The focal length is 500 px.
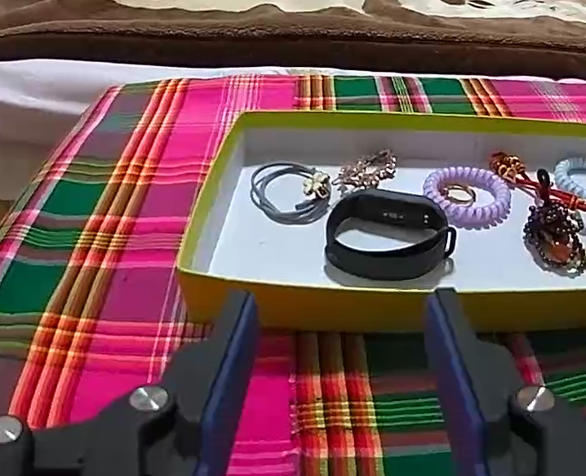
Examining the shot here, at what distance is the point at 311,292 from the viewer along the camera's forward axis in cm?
20.5

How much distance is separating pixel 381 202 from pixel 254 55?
356mm

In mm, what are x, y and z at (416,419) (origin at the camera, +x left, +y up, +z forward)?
(-48, -75, 190)

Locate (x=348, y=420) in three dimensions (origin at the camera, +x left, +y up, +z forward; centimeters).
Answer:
(-2.1, -7.4, 19.2)

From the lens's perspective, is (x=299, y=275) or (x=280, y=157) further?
(x=280, y=157)

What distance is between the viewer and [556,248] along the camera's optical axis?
0.240 metres

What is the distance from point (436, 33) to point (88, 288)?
0.483 meters

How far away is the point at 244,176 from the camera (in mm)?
318

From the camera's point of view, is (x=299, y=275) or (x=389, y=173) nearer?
(x=299, y=275)

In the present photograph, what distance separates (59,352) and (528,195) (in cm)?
28.1

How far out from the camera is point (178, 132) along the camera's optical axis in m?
0.363

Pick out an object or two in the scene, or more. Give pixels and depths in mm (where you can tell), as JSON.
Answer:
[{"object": "shallow yellow-rimmed tray", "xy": [346, 309], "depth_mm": 212}, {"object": "black wristband", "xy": [388, 237]}, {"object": "dark bead bracelet", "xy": [556, 237]}, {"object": "purple coil band", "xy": [467, 188]}]

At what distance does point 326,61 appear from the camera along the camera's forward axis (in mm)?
548

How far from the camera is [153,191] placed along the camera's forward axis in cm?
31.2

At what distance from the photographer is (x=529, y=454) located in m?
0.070

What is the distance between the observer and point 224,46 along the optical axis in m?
0.554

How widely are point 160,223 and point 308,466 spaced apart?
0.167 m
